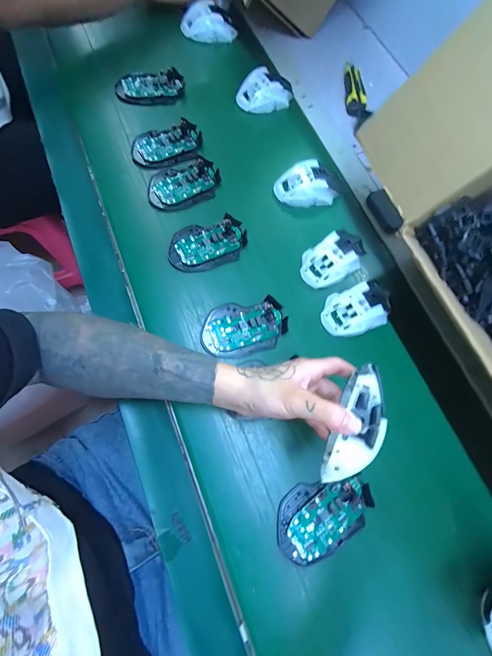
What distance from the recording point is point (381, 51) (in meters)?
0.703

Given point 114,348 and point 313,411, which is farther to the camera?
point 114,348

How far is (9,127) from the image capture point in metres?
0.604

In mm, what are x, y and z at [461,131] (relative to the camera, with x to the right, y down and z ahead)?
(258, -235, 335)

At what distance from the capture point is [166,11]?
1.932ft

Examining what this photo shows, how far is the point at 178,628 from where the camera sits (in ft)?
1.221

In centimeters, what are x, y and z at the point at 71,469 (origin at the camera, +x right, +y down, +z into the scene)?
(-25.9, 21.0, 41.7)

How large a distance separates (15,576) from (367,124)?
0.598 metres

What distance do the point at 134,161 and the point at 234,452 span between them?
46.3 centimetres

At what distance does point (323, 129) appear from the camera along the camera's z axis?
1.763 ft

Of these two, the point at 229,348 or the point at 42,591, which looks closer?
the point at 42,591

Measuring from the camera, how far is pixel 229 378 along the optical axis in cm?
28.3

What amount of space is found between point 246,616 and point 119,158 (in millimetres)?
633

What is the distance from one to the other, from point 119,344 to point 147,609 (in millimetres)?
355

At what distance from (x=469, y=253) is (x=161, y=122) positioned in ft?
1.687

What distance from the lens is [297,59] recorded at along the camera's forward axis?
1.982 feet

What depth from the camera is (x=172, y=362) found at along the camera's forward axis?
0.287 metres

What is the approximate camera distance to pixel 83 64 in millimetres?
504

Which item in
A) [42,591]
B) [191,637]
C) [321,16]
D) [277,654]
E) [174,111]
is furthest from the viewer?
[321,16]

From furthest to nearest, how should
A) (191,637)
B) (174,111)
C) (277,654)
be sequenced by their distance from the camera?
(174,111) > (191,637) > (277,654)

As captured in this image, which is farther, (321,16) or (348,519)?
(321,16)

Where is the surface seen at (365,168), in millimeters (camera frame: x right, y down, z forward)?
(223, -298, 523)

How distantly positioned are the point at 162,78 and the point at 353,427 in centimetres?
64.4
